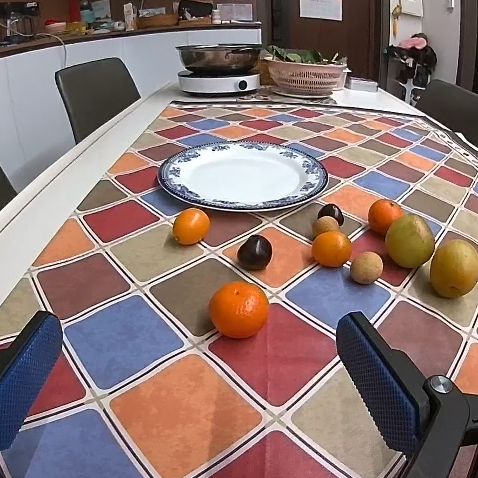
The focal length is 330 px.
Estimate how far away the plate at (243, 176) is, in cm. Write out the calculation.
True size ≈ 21.5 cm
Edge pixels: (158, 174), (327, 177)
Size in the image = √((327 − 158)² + (177 − 174)²) = 169 px
Depth = focal length × true size / size in the image = 330 × 21.5 / 169 = 42.0 cm
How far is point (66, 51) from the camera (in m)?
1.284
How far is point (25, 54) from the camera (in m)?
1.018
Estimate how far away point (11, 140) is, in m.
1.022
